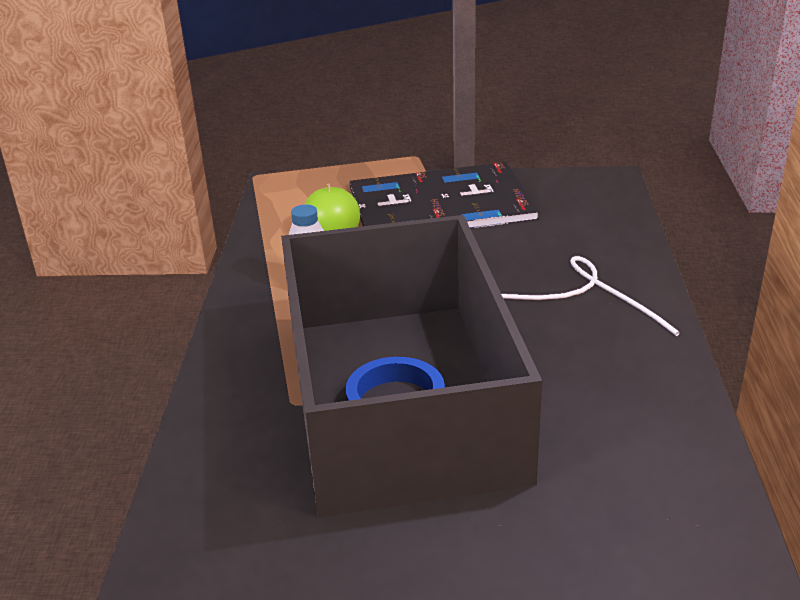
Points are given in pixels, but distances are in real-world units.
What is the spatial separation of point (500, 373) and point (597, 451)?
117 millimetres

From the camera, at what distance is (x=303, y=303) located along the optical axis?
1.09 m

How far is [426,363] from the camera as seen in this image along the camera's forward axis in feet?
3.30

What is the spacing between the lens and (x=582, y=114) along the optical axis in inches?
137.47

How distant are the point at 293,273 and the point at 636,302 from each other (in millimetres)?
403

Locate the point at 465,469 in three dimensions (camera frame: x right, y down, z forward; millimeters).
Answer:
(58, 150, 867)

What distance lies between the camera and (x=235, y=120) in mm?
3563

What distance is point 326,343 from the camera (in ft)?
3.56

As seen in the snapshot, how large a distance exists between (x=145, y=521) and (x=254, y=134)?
2.71 metres

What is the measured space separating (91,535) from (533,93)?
7.957 feet

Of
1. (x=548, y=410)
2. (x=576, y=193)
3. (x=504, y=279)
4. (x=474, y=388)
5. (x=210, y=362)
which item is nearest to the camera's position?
(x=474, y=388)

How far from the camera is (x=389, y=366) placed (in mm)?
1011

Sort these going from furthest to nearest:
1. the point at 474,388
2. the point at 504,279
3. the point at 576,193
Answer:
the point at 576,193 → the point at 504,279 → the point at 474,388

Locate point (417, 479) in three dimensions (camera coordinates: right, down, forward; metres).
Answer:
(0.015, 0.158, 0.864)

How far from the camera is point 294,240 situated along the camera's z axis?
104.7 cm

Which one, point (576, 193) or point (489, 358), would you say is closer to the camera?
point (489, 358)

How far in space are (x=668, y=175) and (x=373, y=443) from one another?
2.45m

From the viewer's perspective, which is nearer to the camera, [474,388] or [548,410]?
[474,388]

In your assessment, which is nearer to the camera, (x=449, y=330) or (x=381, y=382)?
(x=381, y=382)

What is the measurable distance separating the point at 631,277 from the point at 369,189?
39.5 cm

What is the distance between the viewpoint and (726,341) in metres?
2.33

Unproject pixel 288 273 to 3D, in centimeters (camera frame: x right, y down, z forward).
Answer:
(-11.2, -2.7, 98.6)

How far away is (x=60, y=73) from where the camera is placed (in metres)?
2.37
